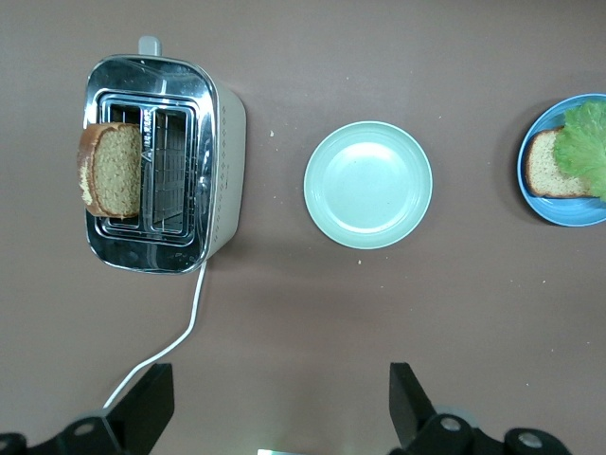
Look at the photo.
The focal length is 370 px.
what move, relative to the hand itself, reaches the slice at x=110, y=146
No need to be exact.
200 mm left; 133 mm up; 238 mm forward.
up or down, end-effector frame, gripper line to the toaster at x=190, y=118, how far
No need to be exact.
165 mm up.
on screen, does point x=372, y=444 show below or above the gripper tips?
Below.
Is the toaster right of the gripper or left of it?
Left.
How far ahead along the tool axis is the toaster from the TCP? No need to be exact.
257 mm.
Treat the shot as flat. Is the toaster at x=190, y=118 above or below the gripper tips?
Above.
